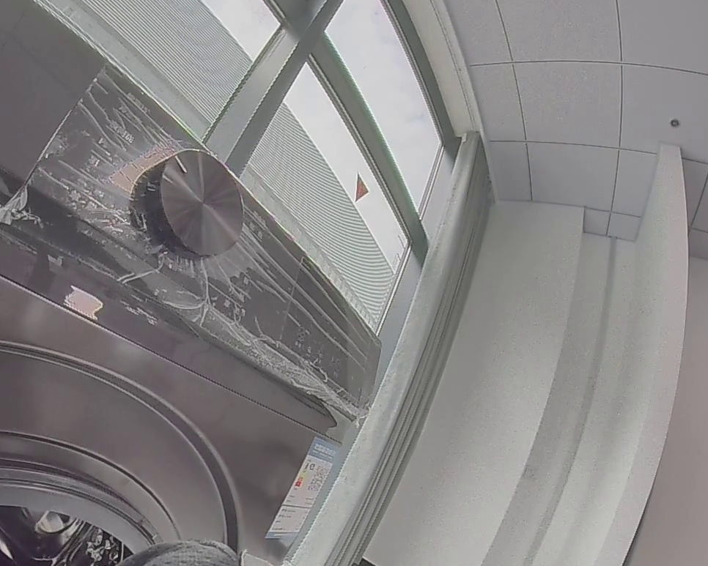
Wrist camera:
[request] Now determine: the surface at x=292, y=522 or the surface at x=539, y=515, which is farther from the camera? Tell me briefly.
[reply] The surface at x=539, y=515 is farther.
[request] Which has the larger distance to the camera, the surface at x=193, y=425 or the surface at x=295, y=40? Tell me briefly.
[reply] The surface at x=295, y=40.
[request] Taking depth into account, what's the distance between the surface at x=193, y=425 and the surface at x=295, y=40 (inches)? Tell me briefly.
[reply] Looks like 55 inches.
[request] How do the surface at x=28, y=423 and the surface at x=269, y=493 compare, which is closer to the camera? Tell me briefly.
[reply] The surface at x=28, y=423 is in front.
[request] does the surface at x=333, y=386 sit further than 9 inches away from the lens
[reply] yes
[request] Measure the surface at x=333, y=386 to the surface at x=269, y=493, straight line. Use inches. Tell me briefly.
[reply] Close to 4 inches.
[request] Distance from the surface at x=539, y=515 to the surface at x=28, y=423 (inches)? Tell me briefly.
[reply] Estimated: 106 inches.
